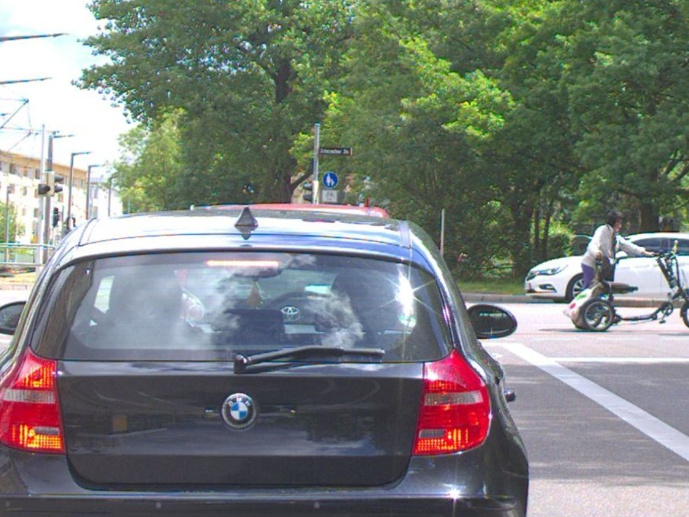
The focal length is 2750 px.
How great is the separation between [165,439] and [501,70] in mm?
60919

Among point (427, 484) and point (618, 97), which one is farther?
point (618, 97)

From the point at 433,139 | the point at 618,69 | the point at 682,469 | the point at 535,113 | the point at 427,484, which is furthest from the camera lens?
the point at 433,139

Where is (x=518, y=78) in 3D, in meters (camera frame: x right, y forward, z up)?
(4.30, 67.76, 4.40)

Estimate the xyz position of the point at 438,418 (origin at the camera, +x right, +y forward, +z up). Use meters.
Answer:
(0.26, 7.57, -0.44)

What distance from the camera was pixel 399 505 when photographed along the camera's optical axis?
7.66 m

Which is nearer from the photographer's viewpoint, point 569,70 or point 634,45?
point 634,45

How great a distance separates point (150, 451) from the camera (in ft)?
25.3

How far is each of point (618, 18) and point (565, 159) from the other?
1128 cm

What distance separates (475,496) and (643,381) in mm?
15210

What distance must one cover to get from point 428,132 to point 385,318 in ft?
200

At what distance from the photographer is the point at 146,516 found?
7555mm

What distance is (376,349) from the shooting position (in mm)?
8247

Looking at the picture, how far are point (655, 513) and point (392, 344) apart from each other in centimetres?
516

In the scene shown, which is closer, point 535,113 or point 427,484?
point 427,484

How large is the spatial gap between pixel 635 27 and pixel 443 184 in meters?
15.7

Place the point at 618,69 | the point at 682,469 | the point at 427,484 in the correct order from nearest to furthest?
the point at 427,484, the point at 682,469, the point at 618,69

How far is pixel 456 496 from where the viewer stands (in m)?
7.71

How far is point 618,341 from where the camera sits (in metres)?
29.5

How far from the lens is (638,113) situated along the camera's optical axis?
64.4 meters

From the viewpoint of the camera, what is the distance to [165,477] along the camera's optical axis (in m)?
7.65

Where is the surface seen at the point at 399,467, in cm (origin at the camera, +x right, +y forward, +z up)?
(15, 772, -58)

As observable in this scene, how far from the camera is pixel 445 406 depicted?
7.77 meters
